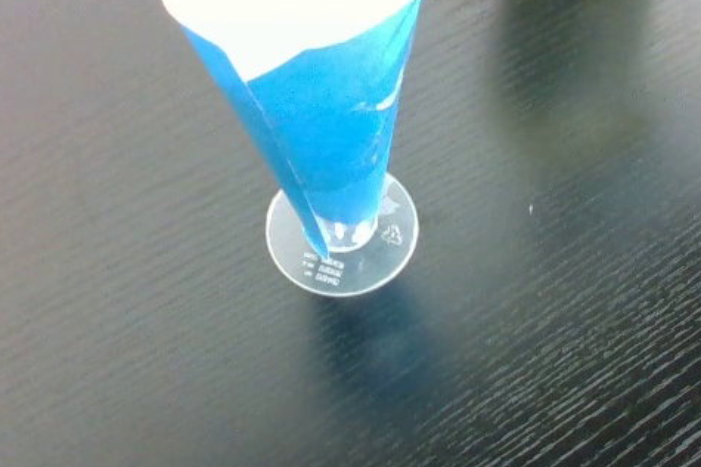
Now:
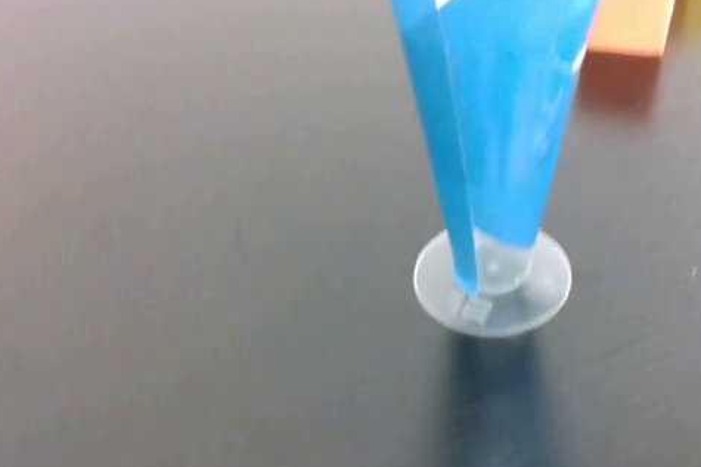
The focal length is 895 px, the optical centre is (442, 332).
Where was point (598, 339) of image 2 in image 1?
[444, 293]
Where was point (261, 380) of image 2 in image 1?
[131, 366]
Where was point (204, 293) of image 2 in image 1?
[58, 269]
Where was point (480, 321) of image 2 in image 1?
[336, 281]
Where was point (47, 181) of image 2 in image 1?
out of view
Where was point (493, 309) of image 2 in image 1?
[347, 268]
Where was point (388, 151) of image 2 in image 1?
hidden
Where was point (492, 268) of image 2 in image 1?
[339, 235]
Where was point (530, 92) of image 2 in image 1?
[351, 131]
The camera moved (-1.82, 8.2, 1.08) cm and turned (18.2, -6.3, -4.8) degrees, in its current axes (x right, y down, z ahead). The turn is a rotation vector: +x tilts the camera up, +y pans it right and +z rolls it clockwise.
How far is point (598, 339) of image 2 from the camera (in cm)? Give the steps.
In image 1: (444, 293)
Lens distortion: small
With the camera's turn undone = (444, 293) rotated by (-18.2, 6.3, 4.8) degrees = (537, 589)
Disparity in y = 589 - 339 = 250 px
Pixels from centre = 589 - 332 = 257 px
Depth = (focal length * move down - pixels from centre * move ahead) / disparity = (895 * 8.2 - 257 * 1.08) / 250 = (7339 - 277.56) / 250 = 7061.44 / 250 = 28.2 cm
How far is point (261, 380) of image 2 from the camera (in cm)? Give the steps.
In image 1: (131, 366)
Lens distortion: small
With the camera's turn undone = (131, 366) rotated by (-18.2, 6.3, 4.8) degrees = (209, 634)
Disparity in y = 634 - 380 = 254 px
Pixels from centre = 634 - 332 = 302 px
Depth = (focal length * move down - pixels from centre * move ahead) / disparity = (895 * 8.2 - 302 * 1.08) / 254 = (7339 - 326.16) / 254 = 7012.84 / 254 = 27.6 cm
